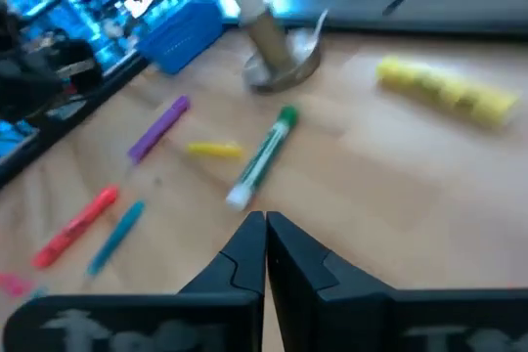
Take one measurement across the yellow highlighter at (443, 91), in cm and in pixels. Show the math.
Actual span ≈ 2.2 cm
Opposite edges: (440, 104), (449, 75)
Span in pixels = √((449 - 440)² + (104 - 75)²) = 30 px
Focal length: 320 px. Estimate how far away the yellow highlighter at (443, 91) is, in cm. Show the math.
Distance from the camera = focal length · actual span / span in pixels = 320 · 2.2 / 30 = 23.5 cm
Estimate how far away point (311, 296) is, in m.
0.062
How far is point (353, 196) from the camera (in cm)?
23.8
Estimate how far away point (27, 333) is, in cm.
3.5
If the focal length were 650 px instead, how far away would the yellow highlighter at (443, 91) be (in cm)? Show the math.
Distance from the camera = focal length · actual span / span in pixels = 650 · 2.2 / 30 = 47.7 cm
